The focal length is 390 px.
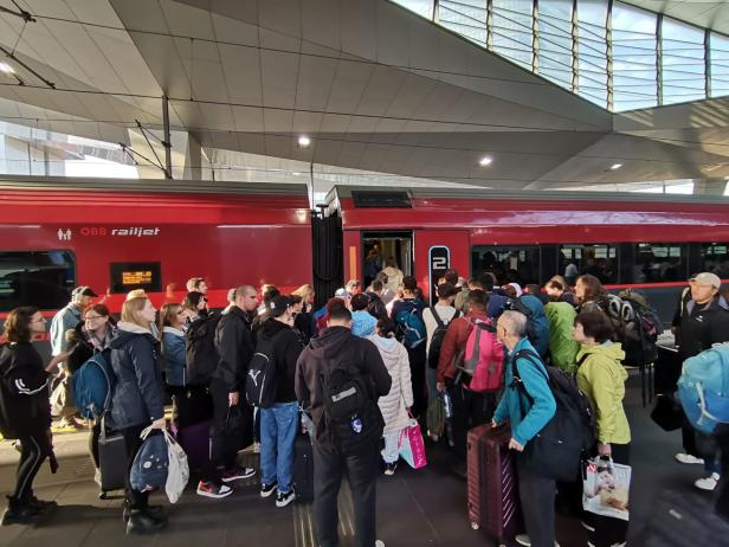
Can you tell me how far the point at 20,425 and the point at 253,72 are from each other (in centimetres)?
912

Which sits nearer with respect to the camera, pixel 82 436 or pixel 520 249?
pixel 82 436

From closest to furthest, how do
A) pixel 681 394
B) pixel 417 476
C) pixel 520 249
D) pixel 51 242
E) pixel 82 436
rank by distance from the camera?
pixel 681 394 → pixel 417 476 → pixel 82 436 → pixel 51 242 → pixel 520 249

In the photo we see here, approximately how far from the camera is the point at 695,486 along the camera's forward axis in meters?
3.28

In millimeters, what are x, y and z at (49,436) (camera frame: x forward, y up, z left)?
(3109, -1308, 2536)

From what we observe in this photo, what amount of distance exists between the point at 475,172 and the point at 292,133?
10.1 m

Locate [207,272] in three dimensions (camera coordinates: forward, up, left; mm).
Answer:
(6027, 9, 2444)

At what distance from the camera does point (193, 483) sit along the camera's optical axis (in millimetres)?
3568

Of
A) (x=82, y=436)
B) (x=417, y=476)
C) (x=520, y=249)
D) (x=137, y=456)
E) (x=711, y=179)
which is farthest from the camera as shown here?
(x=711, y=179)

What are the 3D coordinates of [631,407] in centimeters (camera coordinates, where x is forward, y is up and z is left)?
(490, -170, -338)

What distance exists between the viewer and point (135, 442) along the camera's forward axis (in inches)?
113

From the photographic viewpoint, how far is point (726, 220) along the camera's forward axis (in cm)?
906

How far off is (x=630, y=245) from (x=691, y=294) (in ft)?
16.5

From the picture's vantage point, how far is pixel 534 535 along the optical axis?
233cm

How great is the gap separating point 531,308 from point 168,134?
35.0 feet

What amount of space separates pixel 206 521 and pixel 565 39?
19.8 meters

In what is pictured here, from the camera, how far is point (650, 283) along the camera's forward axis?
844 cm

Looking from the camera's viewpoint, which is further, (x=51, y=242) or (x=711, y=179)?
(x=711, y=179)

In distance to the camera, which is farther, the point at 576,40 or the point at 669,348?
the point at 576,40

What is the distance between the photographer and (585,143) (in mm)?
15961

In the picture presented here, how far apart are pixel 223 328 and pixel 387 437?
172cm

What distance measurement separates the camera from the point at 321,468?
93.1 inches

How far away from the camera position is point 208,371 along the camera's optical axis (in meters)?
3.28
